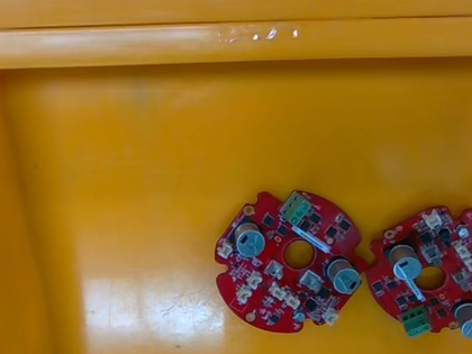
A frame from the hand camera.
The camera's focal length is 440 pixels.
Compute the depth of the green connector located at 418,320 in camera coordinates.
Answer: around 28.5cm
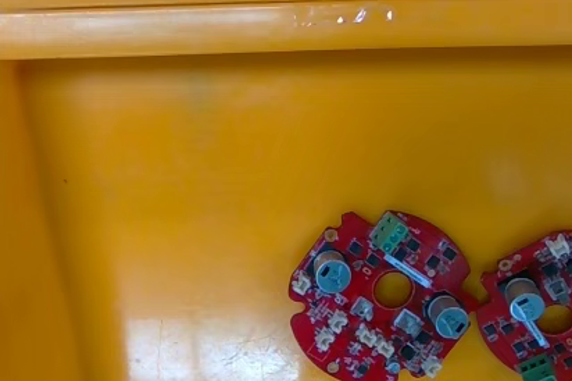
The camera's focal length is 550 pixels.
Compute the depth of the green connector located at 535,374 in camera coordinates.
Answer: around 28.4cm
